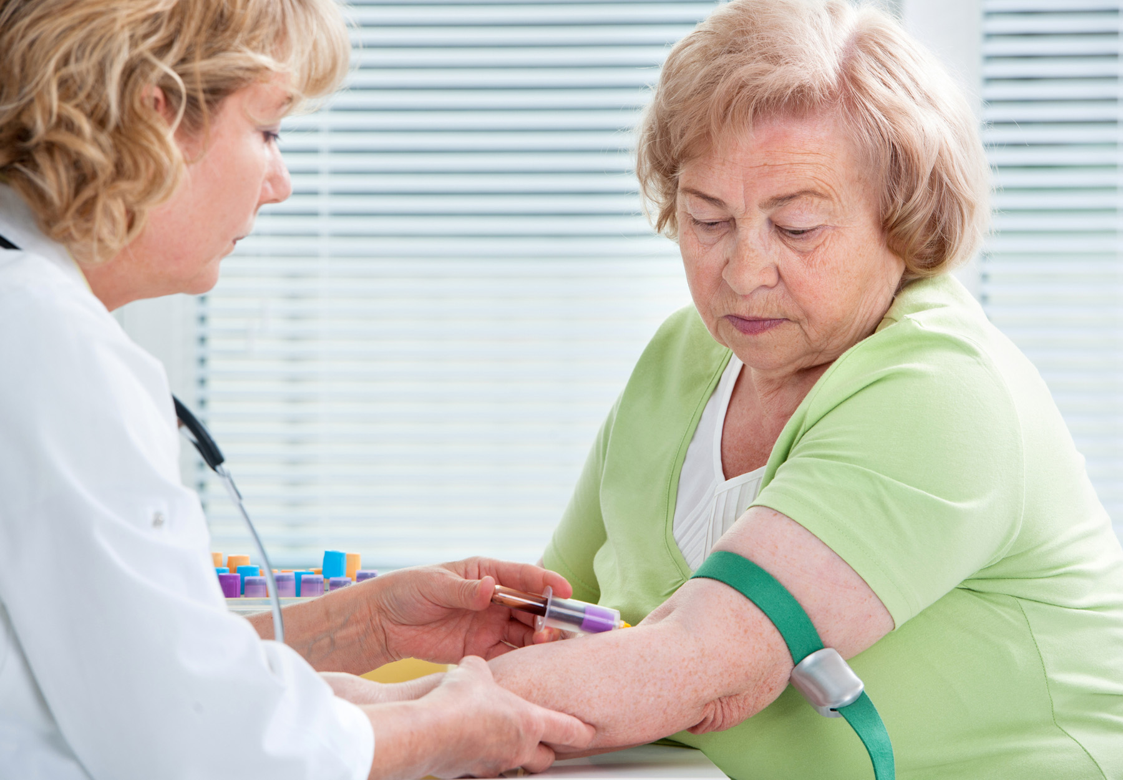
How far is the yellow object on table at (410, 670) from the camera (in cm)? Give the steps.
Edges: (362, 675), (447, 665)
True span ≈ 6.1 cm
Span in pixels = √((447 − 362)² + (675 − 665)²) = 86 px
Focal length ≈ 2500 px
Distance from the camera = focal length × true span / span in pixels = 2500 × 6.1 / 86 = 177.3 cm
